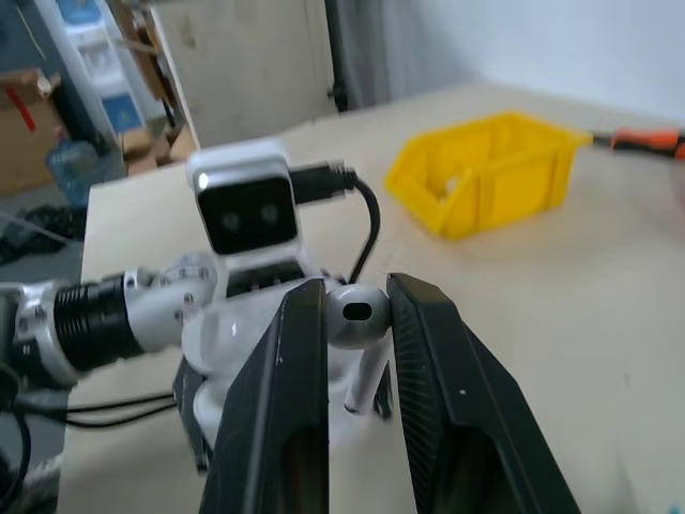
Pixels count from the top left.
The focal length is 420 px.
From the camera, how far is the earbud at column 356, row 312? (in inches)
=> 3.9 inches
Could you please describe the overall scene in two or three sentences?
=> The photo shows a pale work surface seen from just behind a pair of black gripper jaws, with a white and black robot arm reaching in from the left. Further back are an open-topped plastic container and a tool with an orange and black handle. The background on the left is cluttered, with cardboard boxes and a large clear blue bottle on the floor.
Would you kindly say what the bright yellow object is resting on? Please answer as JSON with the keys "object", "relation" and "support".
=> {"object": "yellow plastic bin", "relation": "on", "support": "table"}
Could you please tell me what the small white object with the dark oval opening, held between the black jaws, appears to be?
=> It appears to be a white wireless earbud with a short stem.
